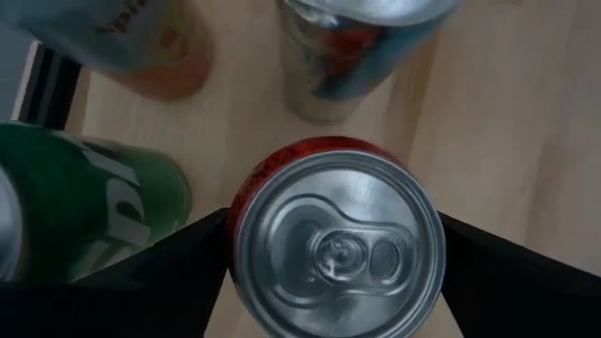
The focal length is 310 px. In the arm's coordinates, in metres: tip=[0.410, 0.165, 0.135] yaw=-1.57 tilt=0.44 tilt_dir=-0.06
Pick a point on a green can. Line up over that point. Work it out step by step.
Green can: at (85, 216)
Spot straight below the gripper: (330, 224)
Error right in the image ≈ -0.076 m
Error up in the image ≈ 0.004 m
Image right, in the arm's axes = (cos(yaw), sin(yaw)) = (cos(-1.57), sin(-1.57)) = (0.001, -1.000)
Image up, in the arm's axes = (-sin(yaw), cos(yaw)) = (1.000, 0.001)
Move = error right × image right + error up × image up = -0.076 × (0.001, -1.000) + 0.004 × (1.000, 0.001) = (0.004, 0.076) m
Goal = tip + move = (0.410, 0.165) + (0.004, 0.076) = (0.414, 0.241) m
Distance to move = √(0.004² + 0.076²) = 0.076 m
Lined up to begin with (within 0.02 m)? 0.076 ≥ 0.02, so no
